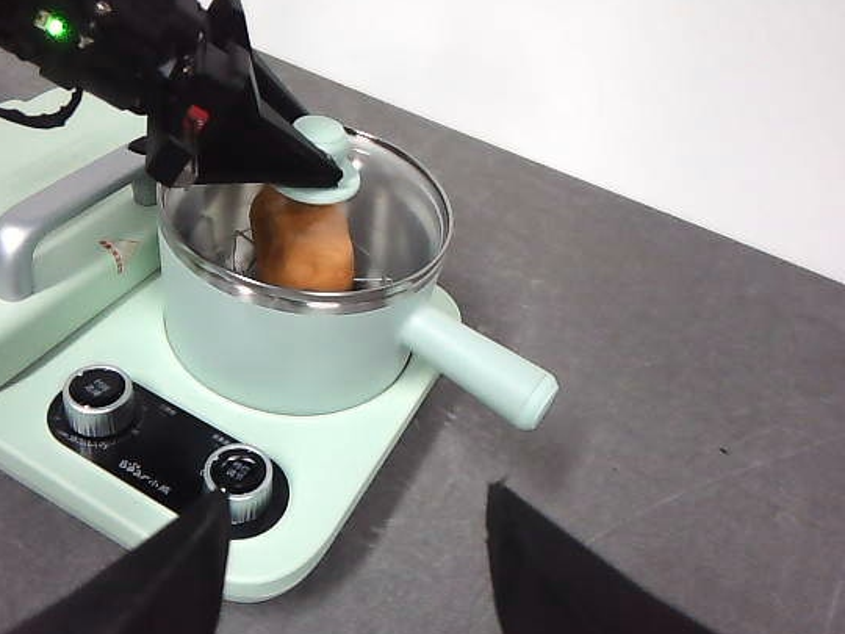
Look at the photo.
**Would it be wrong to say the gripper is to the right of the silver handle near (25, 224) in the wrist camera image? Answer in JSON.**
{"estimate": "no"}

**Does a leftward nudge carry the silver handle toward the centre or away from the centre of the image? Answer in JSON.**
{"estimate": "away from the centre"}

